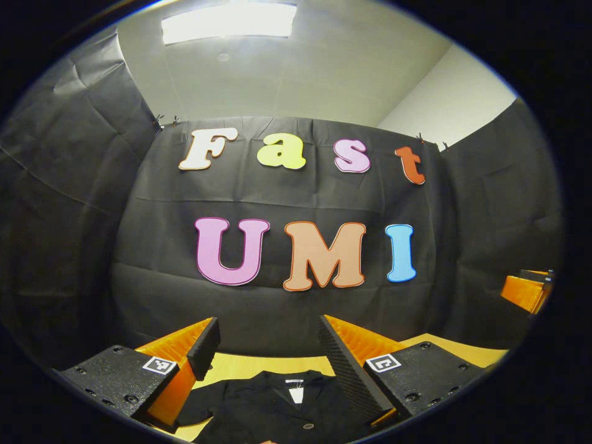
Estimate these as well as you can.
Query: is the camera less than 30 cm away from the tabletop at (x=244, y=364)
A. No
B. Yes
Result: A. No
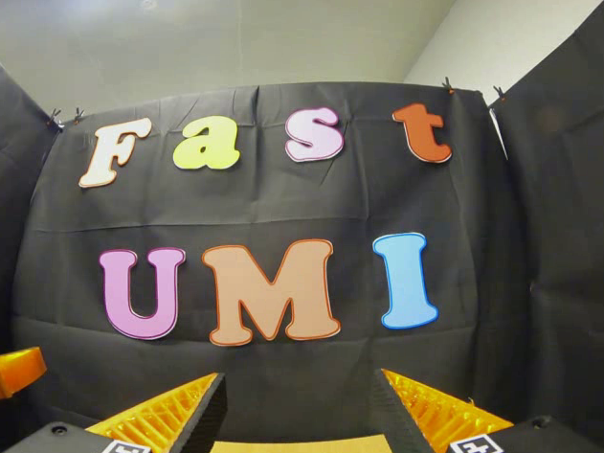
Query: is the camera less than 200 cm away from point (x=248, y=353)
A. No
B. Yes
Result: B. Yes
